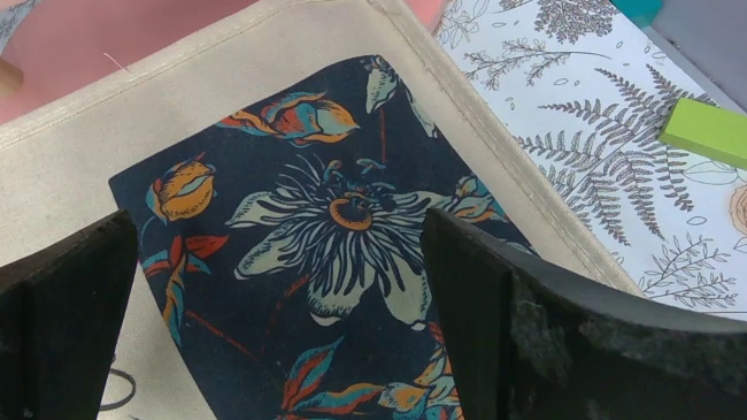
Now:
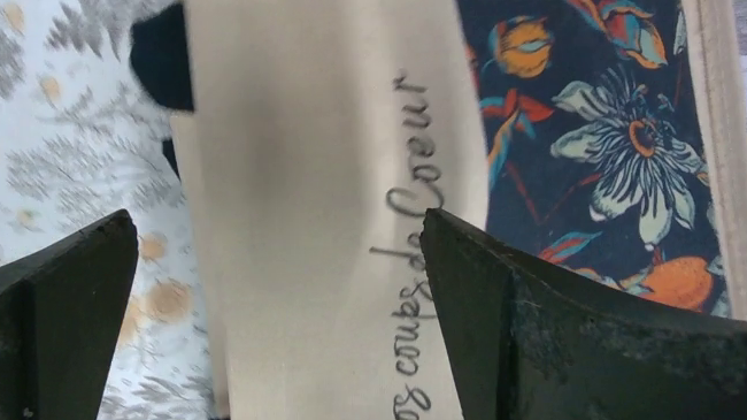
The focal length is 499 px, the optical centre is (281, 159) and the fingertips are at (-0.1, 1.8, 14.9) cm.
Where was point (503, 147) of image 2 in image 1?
[178, 297]
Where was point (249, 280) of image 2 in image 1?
out of view
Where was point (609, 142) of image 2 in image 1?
[308, 236]
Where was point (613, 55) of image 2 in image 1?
[289, 150]
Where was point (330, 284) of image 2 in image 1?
out of view
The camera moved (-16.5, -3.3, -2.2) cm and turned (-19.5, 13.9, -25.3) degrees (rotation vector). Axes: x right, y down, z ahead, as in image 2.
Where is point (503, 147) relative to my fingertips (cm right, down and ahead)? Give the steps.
Match in image 1: (178, 297)
Lens distortion: small
Without the rotation = (178, 297) rotated by (19.5, -13.9, 25.3) degrees = (32, 44)
Parallax in x = 32 − 503 = -471 px
Pixels from centre = 32 − 281 = -249 px
Depth = (focal length × move right − pixels from centre × move ahead) ÷ parallax = (499 × (-16.5) − (-249) × (-2.2)) ÷ (-471) = (-8233.5 − 547.8) ÷ (-471) = -8781.3 ÷ (-471) = 18.6 cm
Right of the camera = (x − centre x) × depth ÷ focal length = (503 − 281) × 18.6 ÷ 499 = 8.3 cm
Down from the camera = (y − centre y) × depth ÷ focal length = (147 − 159) × 18.6 ÷ 499 = -0.4 cm
Offset = (right, down, depth) − fingertips = (8.3, -0.4, 18.6) − (-0.1, 1.8, 14.9) = (8.4, -2.2, 3.7) cm
Would the fingertips close on that exact spot? no
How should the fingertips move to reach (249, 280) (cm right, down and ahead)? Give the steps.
Match in image 1: out of view, so can't triangulate
Depth ≈ 18.6 cm
Right of the camera = (x − centre x) × depth ÷ focal length = (249 − 281) × 18.6 ÷ 499 = -1.2 cm
Down from the camera = (y − centre y) × depth ÷ focal length = (280 − 159) × 18.6 ÷ 499 = 4.5 cm
Offset = (right, down, depth) − fingertips = (-1.2, 4.5, 18.6) − (-0.1, 1.8, 14.9) = (-1.1, 2.7, 3.7) cm
Would the fingertips close on that exact spot? no
